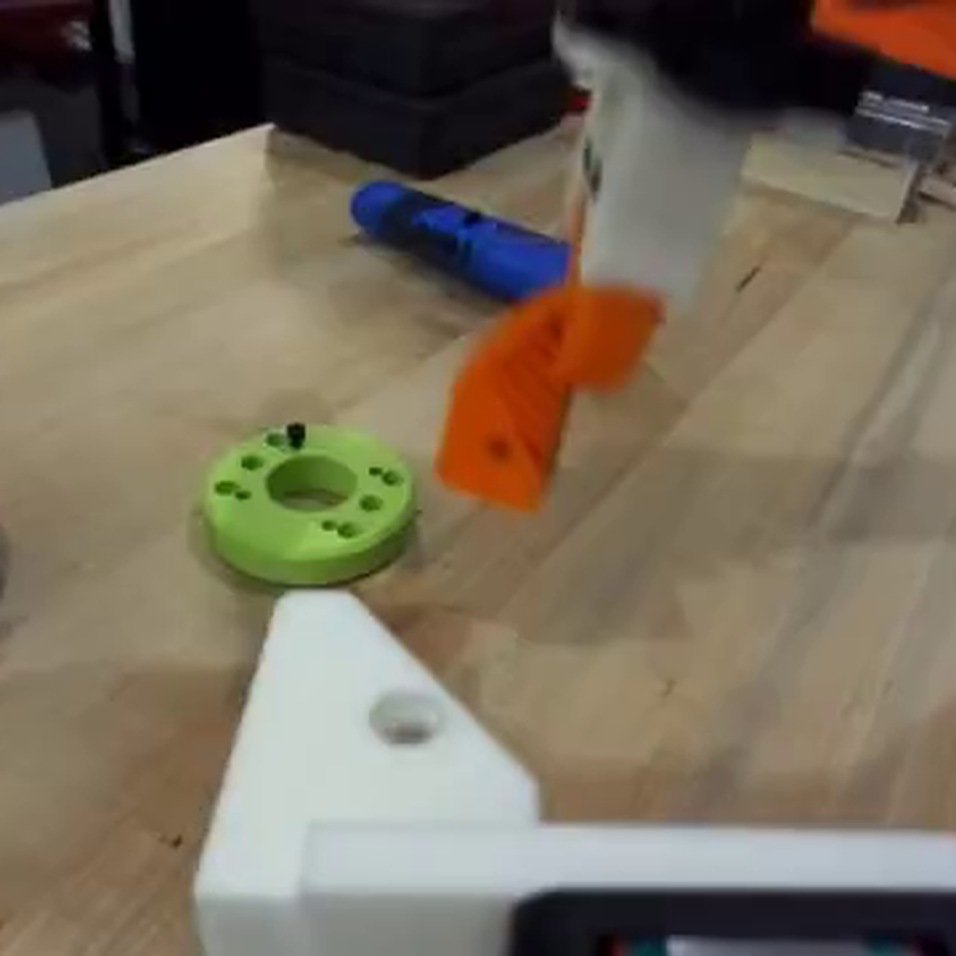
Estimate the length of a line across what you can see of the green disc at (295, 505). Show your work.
Physical size: about 8.6 cm
Opposite edges: (203, 505), (415, 505)
Size in pixels = 415 - 203 = 212 px
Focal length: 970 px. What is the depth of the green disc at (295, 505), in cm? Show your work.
Distance = focal length * physical size / size in pixels = 970 * 8.6 / 212 = 39.3 cm
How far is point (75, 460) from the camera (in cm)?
43.6
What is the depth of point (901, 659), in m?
0.40
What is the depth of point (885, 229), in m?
0.79
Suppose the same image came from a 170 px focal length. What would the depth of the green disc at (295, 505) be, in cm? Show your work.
Distance = focal length * physical size / size in pixels = 170 * 8.6 / 212 = 6.9 cm
